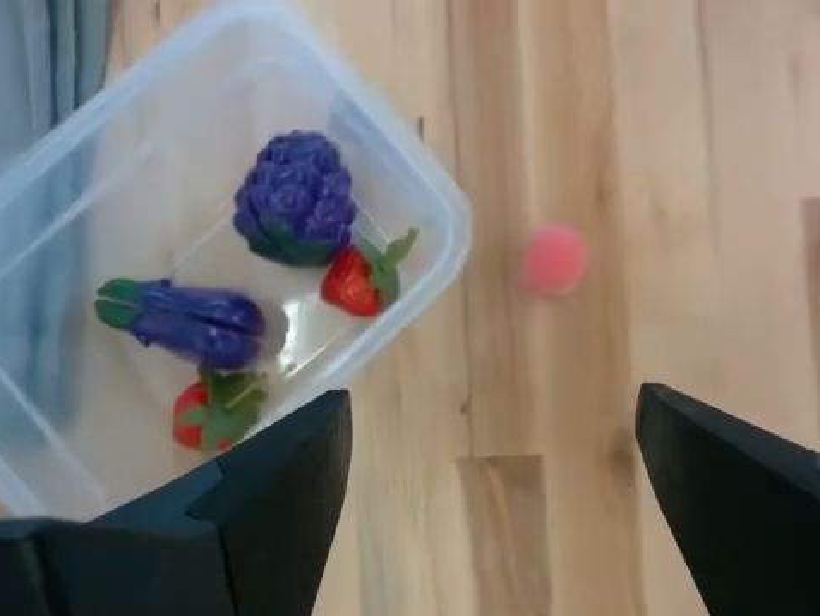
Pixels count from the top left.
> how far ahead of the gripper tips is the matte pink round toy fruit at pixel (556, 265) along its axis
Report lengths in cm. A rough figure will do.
Approx. 14 cm.
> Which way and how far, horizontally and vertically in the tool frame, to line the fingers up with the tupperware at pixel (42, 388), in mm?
Left by 186 mm / down by 58 mm.
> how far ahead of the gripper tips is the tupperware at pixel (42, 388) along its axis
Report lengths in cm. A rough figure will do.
Approx. 12 cm.
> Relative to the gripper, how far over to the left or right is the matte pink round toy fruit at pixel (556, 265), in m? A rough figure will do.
Right by 0.04 m.
